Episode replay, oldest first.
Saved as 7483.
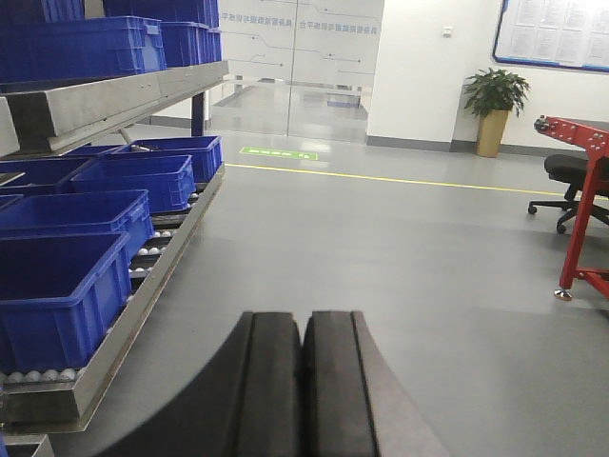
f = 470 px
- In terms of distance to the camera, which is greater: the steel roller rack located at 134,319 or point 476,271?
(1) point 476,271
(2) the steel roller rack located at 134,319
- 1
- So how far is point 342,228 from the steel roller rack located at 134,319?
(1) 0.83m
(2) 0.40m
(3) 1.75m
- 3
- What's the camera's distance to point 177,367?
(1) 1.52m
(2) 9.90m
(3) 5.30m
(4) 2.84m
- 1
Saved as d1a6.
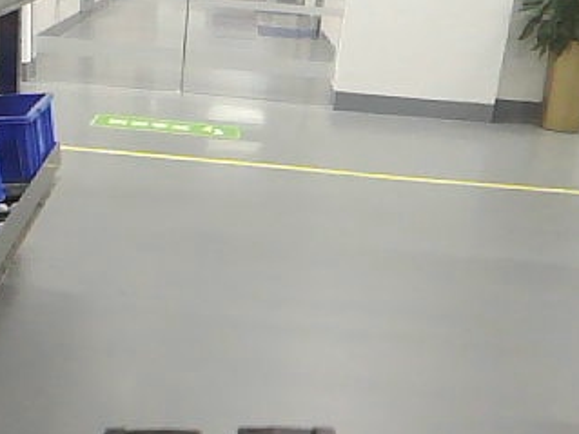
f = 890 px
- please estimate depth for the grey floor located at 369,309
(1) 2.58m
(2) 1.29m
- 1
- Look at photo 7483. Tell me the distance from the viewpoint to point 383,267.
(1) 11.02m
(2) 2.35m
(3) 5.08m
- 2
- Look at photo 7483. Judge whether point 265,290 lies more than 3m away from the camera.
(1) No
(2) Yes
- 1
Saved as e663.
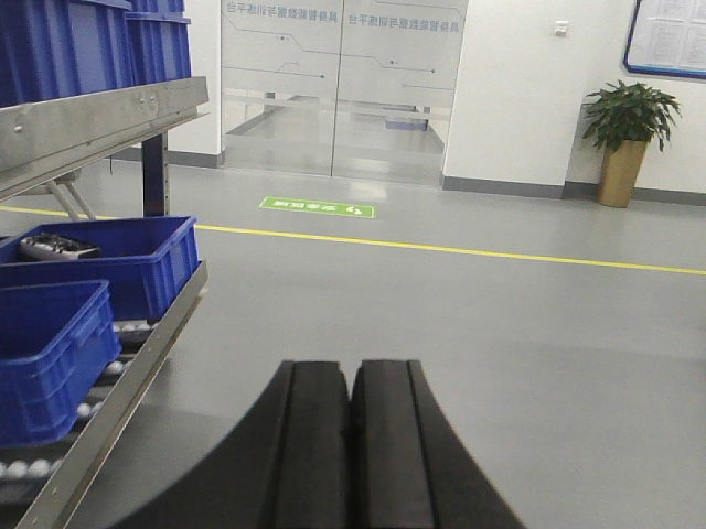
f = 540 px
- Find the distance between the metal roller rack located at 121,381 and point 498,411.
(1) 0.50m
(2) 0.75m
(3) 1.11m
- 3
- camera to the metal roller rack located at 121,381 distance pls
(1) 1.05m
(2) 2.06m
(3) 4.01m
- 1
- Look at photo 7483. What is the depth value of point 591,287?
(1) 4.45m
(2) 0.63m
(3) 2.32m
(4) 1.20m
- 3
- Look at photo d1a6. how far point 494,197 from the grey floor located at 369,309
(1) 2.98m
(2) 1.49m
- 2
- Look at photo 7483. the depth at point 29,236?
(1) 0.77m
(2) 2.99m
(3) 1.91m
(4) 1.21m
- 4
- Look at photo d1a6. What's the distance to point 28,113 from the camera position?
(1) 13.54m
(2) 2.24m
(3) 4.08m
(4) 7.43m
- 2
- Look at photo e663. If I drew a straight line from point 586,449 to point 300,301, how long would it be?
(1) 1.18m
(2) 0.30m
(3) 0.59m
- 1
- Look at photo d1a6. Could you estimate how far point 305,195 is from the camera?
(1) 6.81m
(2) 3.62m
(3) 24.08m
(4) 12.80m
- 2
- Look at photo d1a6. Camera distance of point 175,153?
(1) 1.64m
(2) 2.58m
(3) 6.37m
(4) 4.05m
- 4
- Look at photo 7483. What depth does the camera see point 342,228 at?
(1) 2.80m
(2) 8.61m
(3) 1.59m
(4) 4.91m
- 1
